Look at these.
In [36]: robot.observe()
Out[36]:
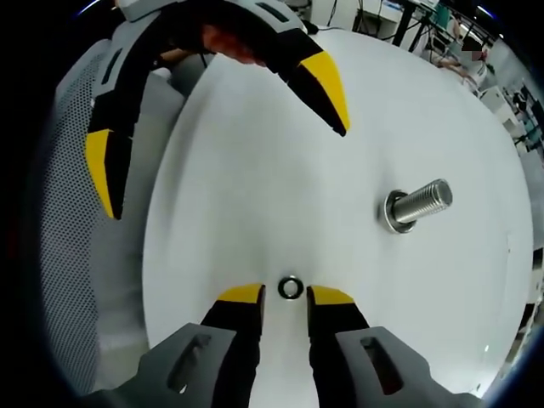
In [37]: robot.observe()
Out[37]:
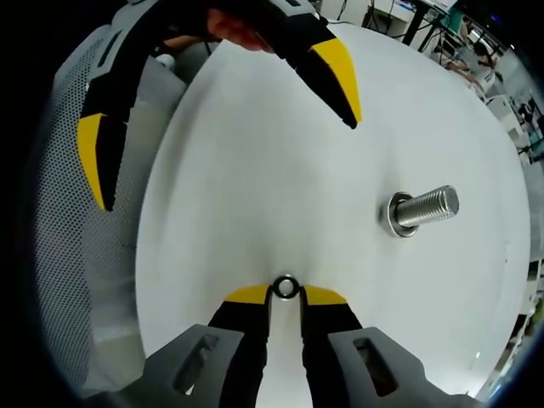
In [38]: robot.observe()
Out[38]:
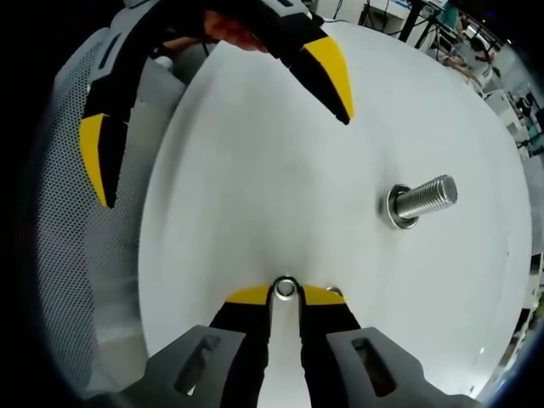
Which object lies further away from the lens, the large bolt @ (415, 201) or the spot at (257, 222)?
The spot at (257, 222) is further.
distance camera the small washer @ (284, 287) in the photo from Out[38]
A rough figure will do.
That's 12 cm.
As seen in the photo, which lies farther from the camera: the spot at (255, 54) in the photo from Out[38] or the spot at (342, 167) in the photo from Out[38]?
It would be the spot at (255, 54) in the photo from Out[38].
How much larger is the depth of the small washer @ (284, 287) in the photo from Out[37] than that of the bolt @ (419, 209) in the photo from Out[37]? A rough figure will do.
Estimated 3 cm.
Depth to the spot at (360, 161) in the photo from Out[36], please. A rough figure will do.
The camera is 15 cm from the spot at (360, 161) in the photo from Out[36].
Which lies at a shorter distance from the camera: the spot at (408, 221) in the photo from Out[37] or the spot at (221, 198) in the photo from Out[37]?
It's the spot at (408, 221) in the photo from Out[37].
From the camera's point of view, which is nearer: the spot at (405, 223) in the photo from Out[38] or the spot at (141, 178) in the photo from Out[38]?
The spot at (405, 223) in the photo from Out[38].
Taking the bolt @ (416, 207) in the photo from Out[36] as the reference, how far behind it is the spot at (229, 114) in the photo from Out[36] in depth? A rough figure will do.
The spot at (229, 114) in the photo from Out[36] is farther by 8 cm.
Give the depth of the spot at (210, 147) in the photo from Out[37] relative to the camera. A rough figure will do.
Roughly 15 cm.
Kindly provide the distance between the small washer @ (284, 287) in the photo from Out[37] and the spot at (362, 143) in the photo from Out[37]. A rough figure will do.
Around 14 cm, point to point.
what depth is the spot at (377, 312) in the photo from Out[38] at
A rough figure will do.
Estimated at 12 cm.
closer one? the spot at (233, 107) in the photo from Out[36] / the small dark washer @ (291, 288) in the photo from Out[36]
Looks like the small dark washer @ (291, 288) in the photo from Out[36].
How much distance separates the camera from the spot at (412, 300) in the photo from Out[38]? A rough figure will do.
About 12 cm from the camera.
